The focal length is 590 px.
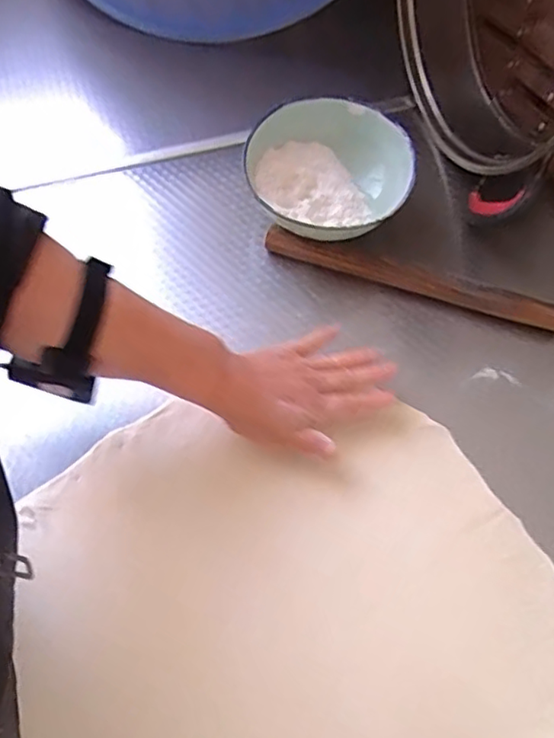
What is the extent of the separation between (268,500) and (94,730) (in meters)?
0.23

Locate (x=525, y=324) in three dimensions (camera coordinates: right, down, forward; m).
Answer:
(0.229, -0.038, 0.559)

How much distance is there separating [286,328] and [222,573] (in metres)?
0.23

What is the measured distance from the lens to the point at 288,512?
1.627 feet

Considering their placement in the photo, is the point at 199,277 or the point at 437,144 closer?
the point at 199,277

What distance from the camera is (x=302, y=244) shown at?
58.9 cm

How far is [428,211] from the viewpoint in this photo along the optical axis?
634 mm

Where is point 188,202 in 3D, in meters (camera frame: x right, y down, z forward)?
(-0.093, -0.169, 0.646)

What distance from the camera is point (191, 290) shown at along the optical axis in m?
0.59

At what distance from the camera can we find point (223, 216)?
632 millimetres

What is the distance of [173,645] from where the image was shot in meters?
0.46

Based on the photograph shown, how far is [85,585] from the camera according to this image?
47.3 centimetres

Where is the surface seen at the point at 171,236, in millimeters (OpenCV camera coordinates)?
(-107, -130, 622)

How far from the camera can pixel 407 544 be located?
1.562 feet

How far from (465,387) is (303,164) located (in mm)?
269

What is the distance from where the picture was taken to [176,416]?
1.691ft

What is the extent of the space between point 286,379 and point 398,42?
443mm

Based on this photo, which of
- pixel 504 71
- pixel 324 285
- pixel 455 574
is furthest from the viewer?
pixel 504 71

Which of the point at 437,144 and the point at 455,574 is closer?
the point at 455,574

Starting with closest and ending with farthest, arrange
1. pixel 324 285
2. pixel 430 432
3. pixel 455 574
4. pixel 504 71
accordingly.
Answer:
1. pixel 455 574
2. pixel 430 432
3. pixel 324 285
4. pixel 504 71

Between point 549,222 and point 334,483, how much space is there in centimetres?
33.9

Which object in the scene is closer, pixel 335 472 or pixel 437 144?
pixel 335 472

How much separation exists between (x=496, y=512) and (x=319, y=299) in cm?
25.2
